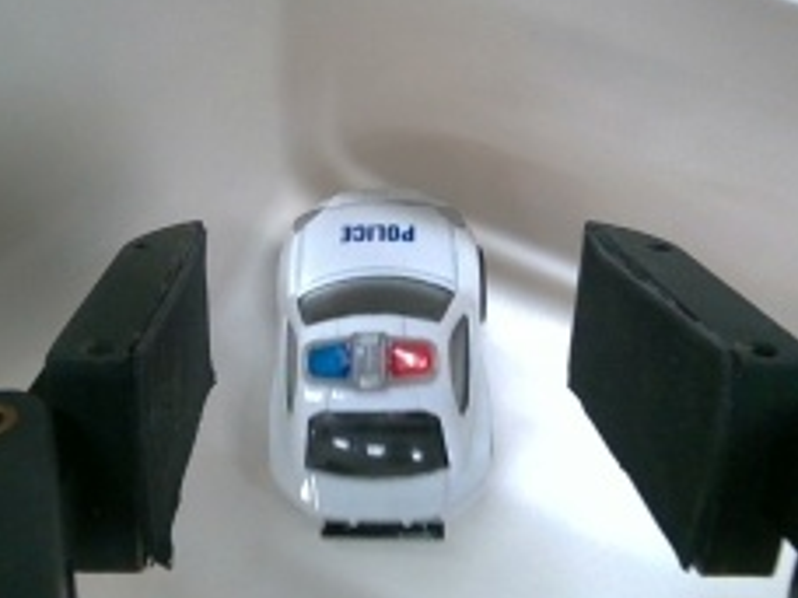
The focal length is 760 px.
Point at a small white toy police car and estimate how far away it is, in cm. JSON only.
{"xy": [383, 417], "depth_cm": 12.9}
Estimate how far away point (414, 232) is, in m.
0.147
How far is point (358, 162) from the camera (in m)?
0.158
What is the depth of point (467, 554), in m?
0.154
